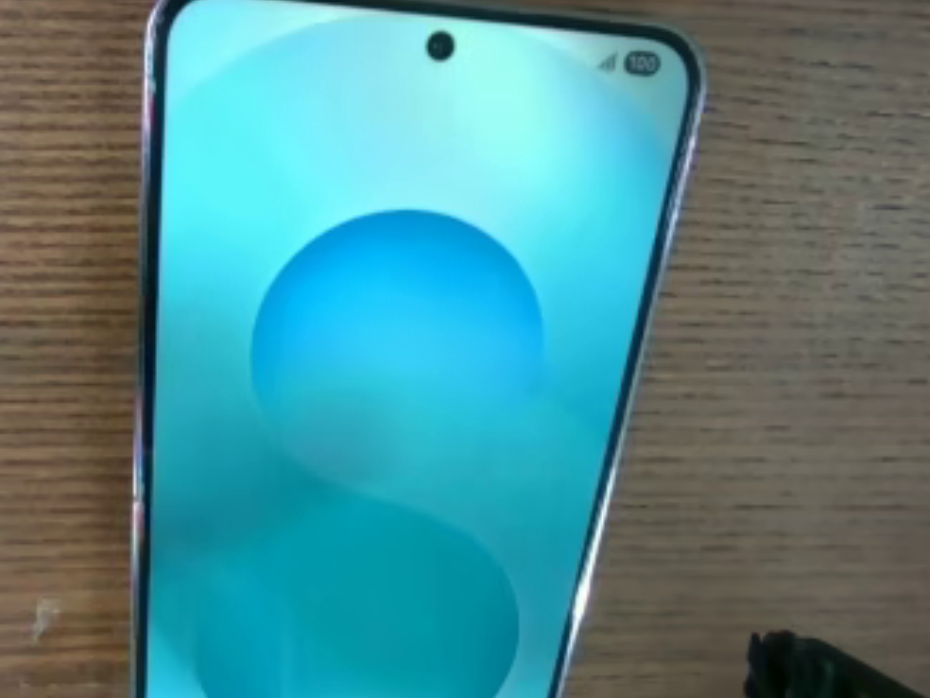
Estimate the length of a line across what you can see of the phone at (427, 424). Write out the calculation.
True size ≈ 7.0 cm
Edges: (139, 416), (621, 431)
Apparent size = sqrt((621 - 139)^2 + (431 - 416)^2) = 482 px
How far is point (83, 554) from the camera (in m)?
0.143
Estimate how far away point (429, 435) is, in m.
0.132
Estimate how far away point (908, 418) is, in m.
0.154
